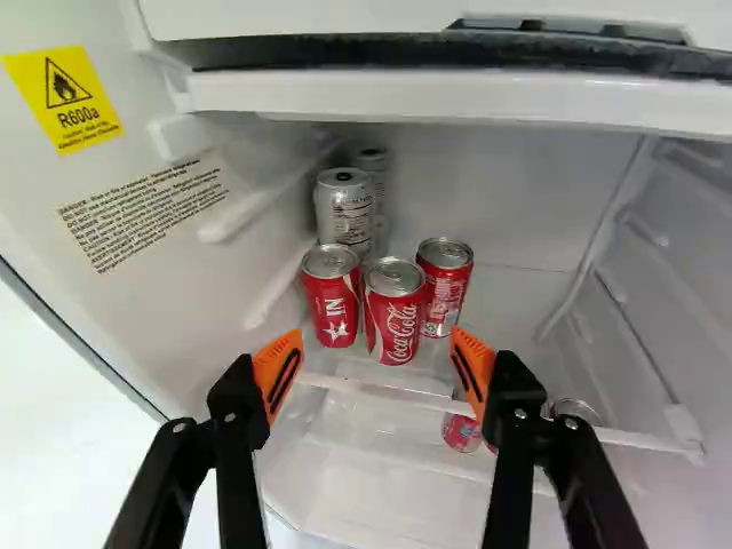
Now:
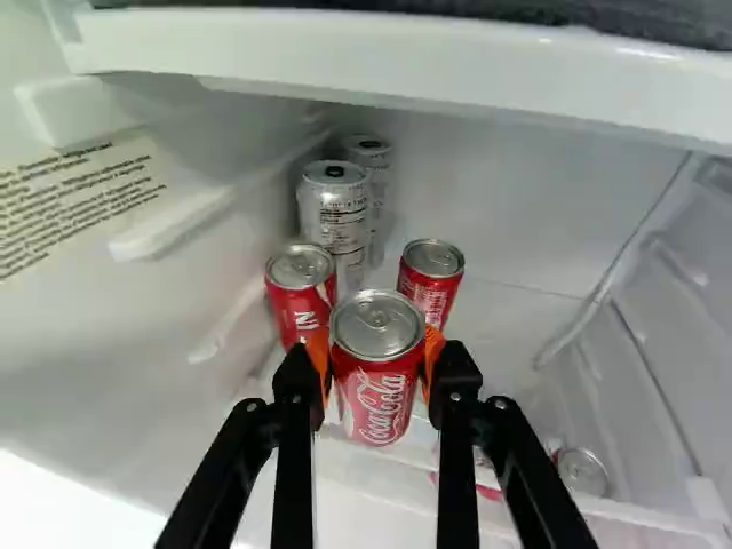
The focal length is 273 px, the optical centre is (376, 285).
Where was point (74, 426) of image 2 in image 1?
[175, 363]
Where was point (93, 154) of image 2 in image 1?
[189, 167]
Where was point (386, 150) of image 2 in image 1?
[384, 156]
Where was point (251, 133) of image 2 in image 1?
[280, 148]
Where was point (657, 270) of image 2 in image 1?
[629, 238]
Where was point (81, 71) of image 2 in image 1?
[186, 111]
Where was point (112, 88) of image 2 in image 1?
[202, 121]
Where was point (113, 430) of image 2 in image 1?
[198, 373]
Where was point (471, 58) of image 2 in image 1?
[433, 91]
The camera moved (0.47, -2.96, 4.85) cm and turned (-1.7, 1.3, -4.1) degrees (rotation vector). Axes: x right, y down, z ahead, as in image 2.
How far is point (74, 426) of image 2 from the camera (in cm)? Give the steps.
Same point in image 1: (175, 363)
Lens distortion: too large to triangulate
Estimated depth ≈ 11.9 cm
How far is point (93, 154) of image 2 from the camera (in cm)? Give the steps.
Same point in image 1: (189, 167)
Lens distortion: too large to triangulate
Estimated depth ≈ 10.3 cm
